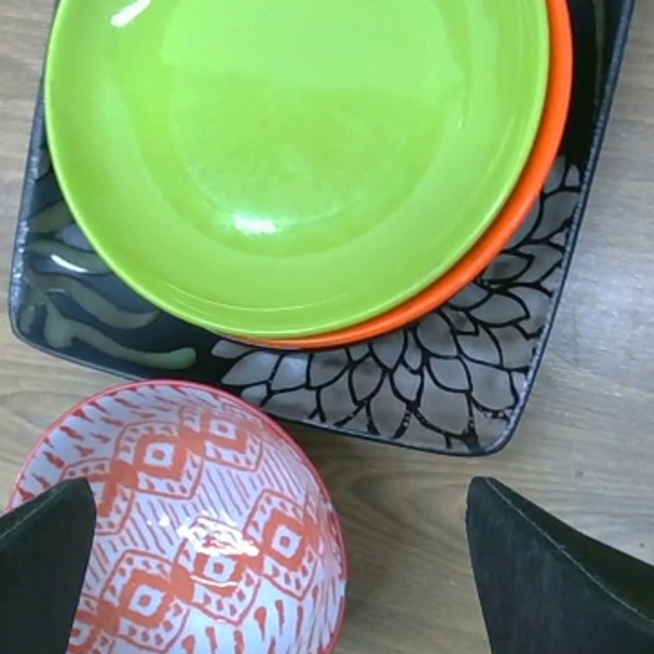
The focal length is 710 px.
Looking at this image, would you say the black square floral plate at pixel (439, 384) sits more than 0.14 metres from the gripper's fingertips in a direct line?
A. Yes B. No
B
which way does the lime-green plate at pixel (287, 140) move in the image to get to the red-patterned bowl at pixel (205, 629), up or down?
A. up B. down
B
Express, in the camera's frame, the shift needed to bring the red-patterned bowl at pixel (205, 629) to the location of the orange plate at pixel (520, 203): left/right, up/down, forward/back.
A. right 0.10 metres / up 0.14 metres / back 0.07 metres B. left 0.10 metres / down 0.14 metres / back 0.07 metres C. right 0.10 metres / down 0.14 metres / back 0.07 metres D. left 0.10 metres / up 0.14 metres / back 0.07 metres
A
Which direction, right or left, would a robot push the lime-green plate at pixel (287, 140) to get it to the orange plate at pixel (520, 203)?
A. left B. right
B
